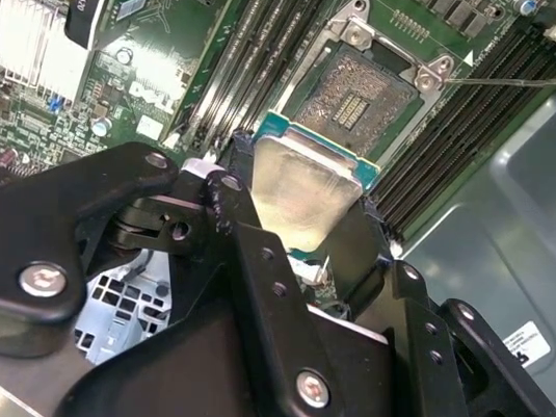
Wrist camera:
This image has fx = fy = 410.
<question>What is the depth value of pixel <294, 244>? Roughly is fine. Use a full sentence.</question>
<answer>The camera sees pixel <294, 244> at a depth of 16 cm.</answer>
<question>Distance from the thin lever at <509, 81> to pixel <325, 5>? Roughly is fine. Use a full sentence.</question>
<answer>The thin lever at <509, 81> lies at a distance from pixel <325, 5> of about 11 cm.</answer>
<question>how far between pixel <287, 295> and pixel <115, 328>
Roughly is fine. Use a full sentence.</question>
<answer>Measured in 3D, the distance from pixel <287, 295> to pixel <115, 328> is 25 cm.</answer>
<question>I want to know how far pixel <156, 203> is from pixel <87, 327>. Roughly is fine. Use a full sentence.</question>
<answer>The 3D distance between pixel <156, 203> and pixel <87, 327> comes to 22 cm.</answer>
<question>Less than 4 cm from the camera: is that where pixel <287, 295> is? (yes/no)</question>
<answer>No.</answer>
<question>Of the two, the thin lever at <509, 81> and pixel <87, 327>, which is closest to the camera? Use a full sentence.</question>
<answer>Of the thin lever at <509, 81> and pixel <87, 327>, the shallower in depth is the thin lever at <509, 81>.</answer>
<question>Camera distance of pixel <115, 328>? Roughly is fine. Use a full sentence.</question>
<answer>The distance between the lens and pixel <115, 328> is 29 cm.</answer>
